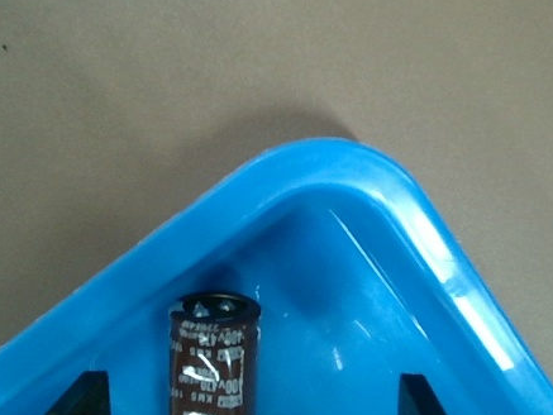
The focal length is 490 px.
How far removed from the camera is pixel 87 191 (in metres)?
0.168

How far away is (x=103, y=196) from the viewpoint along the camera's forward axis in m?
0.168

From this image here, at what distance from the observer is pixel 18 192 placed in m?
0.167

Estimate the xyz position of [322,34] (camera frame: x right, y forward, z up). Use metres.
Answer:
(0.015, 0.161, 0.057)

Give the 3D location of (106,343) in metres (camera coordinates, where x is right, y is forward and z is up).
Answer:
(-0.061, 0.176, -0.049)

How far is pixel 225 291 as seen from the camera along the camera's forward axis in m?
0.171

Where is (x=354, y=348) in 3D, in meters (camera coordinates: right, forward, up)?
(0.029, 0.181, -0.053)

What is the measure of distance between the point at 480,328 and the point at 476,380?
0.122ft

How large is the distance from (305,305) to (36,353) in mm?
88

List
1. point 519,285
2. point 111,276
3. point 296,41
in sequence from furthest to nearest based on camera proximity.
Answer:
point 519,285, point 296,41, point 111,276

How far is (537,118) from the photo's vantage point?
170 millimetres

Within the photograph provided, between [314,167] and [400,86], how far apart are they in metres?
0.052

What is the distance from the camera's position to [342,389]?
0.606 ft

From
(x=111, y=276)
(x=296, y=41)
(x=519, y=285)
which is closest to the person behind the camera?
(x=111, y=276)

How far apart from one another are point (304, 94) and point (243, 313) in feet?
0.245

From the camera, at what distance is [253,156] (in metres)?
0.168

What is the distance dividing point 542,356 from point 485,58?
117 millimetres

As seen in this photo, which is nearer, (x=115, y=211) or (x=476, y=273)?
(x=476, y=273)

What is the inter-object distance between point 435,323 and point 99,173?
12.7 cm

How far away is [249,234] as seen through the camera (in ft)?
0.559

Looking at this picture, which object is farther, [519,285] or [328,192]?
[519,285]

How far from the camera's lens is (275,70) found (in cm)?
16.3
